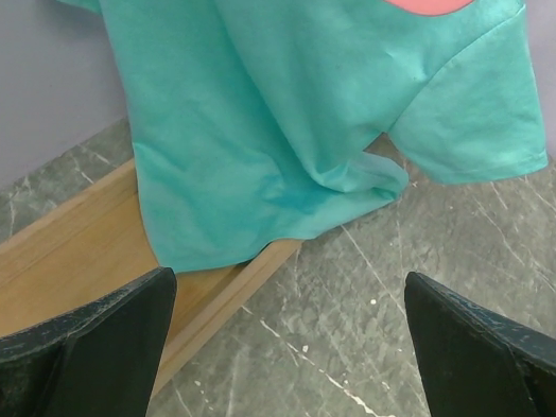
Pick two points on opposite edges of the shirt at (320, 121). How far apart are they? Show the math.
Real size ≈ 44.6 cm
Endpoints: (129, 121), (542, 121)
Apparent size = 542 − 129 = 413 px
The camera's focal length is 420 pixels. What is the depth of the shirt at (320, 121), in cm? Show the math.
Distance from the camera = focal length × real size / apparent size = 420 × 44.6 / 413 = 45.4 cm
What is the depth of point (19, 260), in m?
0.48
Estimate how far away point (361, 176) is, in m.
0.56
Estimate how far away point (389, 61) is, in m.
0.34
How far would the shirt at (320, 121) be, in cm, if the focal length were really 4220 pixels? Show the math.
Distance from the camera = focal length × real size / apparent size = 4220 × 44.6 / 413 = 455.7 cm
